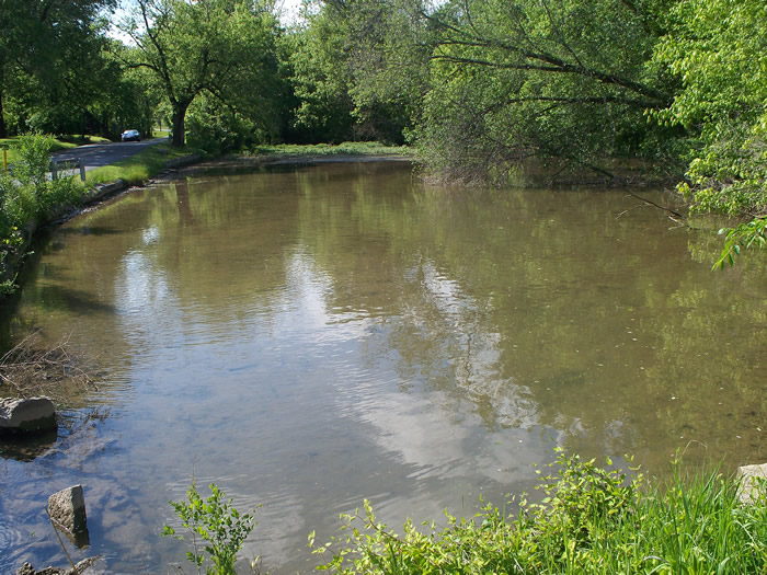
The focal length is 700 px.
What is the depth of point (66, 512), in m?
5.246
